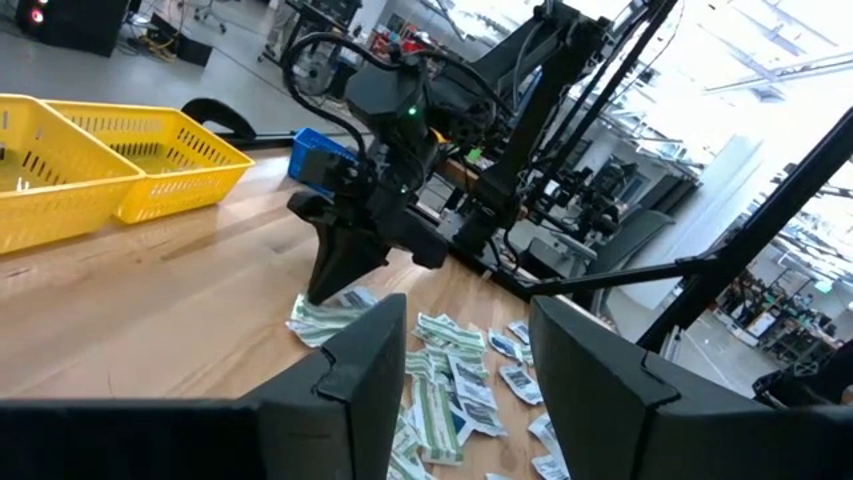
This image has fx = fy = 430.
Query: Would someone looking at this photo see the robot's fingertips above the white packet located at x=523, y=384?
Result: yes
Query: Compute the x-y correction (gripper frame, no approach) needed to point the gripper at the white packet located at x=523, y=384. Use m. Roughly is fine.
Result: right by 0.10 metres, down by 0.27 metres
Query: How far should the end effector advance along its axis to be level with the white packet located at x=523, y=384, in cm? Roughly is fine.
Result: approximately 32 centimetres
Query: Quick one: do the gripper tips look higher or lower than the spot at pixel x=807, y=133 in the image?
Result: lower
